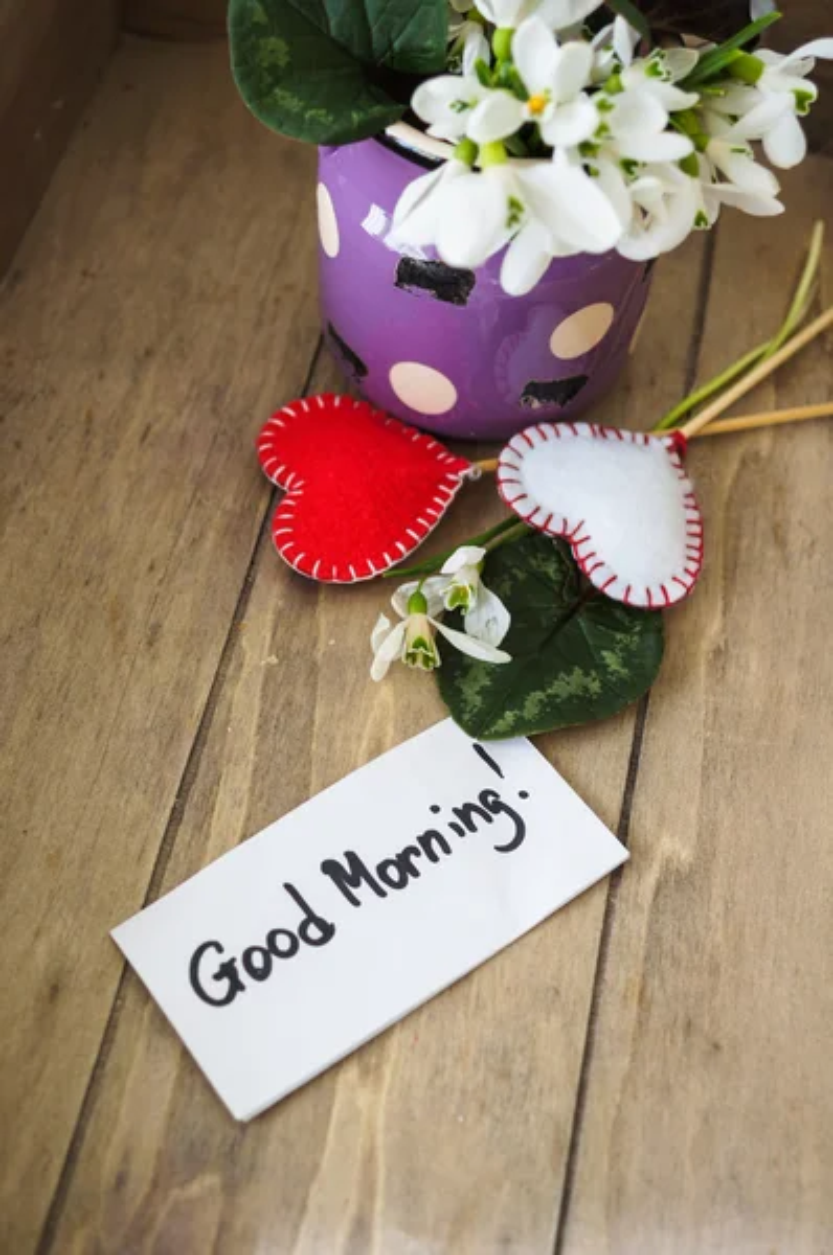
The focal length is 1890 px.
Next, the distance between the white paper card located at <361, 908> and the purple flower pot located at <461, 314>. Around 4.8 in
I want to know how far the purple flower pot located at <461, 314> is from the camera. Around 15.1 in
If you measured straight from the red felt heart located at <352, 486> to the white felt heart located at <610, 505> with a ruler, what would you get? Around 2.2 in
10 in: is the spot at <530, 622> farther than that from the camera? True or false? True
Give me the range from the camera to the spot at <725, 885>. Around 14.8 in
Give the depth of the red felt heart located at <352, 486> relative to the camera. Around 15.8 in
